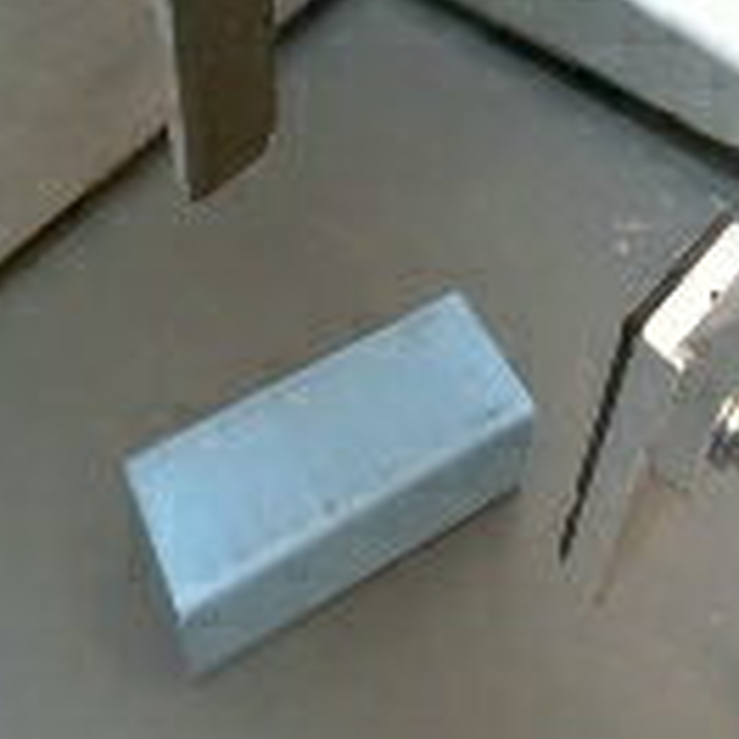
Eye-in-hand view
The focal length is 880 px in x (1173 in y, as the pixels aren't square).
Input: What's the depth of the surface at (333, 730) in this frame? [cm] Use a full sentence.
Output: The distance between the lens and the surface at (333, 730) is 20.9 cm.
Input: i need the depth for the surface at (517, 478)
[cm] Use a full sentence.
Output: Along the camera's viewing axis, the surface at (517, 478) is 24.5 cm out.
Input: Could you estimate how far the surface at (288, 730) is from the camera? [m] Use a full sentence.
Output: From the viewpoint of this photo, the surface at (288, 730) is 0.208 m away.
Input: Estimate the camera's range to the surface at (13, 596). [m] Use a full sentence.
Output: The camera sees the surface at (13, 596) at a depth of 0.227 m.
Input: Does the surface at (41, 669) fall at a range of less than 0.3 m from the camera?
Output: Yes
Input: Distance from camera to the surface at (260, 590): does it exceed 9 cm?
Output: Yes
